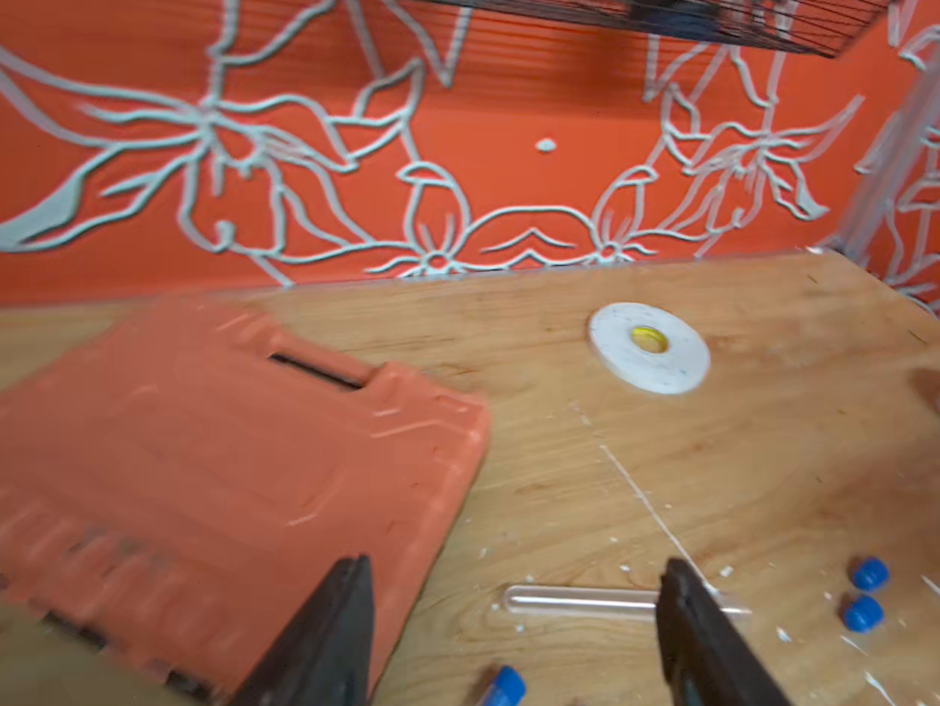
Sideways and up-down adjustment to point the claw at the blue stopper seen at (506, 693) (mm)?
left: 8, then down: 191
Is the orange case seen at (168, 481) at a distance of less than 200 millimetres from the tips of the gripper fingers? Write 1 for yes and 0 for no.
0
find the forward offset of the blue stopper seen at (506, 693) from the fingertips along the gripper's axis
Use mm. Just the number.
79
